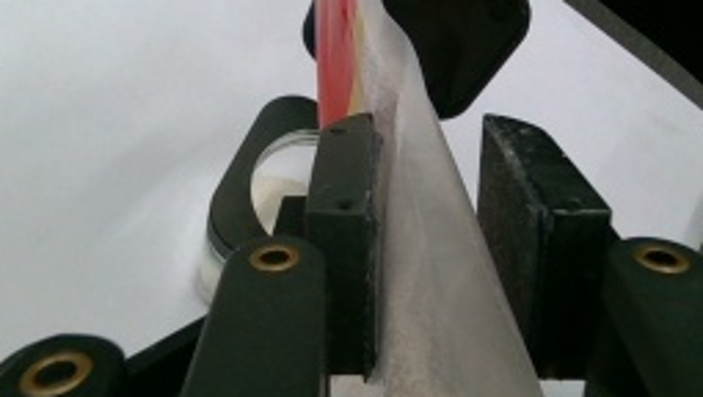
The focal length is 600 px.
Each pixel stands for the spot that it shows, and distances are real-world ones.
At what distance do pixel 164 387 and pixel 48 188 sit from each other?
0.787ft

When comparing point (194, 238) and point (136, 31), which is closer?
point (194, 238)

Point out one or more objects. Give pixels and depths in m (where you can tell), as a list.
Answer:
- sachet (403, 186)
- container (260, 199): 0.231 m

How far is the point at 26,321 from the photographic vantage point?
10.19 inches

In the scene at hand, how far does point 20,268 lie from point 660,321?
268 mm

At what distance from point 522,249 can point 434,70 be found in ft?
0.49

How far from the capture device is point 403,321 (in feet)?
0.26

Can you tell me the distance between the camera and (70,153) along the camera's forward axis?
291 mm

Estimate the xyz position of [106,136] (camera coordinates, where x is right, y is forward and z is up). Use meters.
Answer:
(-0.122, 0.300, 0.031)

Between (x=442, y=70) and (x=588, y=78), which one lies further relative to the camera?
(x=588, y=78)

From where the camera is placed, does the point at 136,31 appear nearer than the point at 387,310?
No

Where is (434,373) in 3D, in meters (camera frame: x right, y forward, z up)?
(0.010, 0.074, -0.021)

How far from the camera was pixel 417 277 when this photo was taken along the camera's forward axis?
0.08 metres

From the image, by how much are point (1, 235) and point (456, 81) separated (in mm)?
208

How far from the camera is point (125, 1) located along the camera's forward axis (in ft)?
1.09

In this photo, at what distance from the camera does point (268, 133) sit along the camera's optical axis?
0.768 ft

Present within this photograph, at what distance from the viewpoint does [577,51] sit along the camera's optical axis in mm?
423

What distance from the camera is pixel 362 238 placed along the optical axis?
0.08 metres
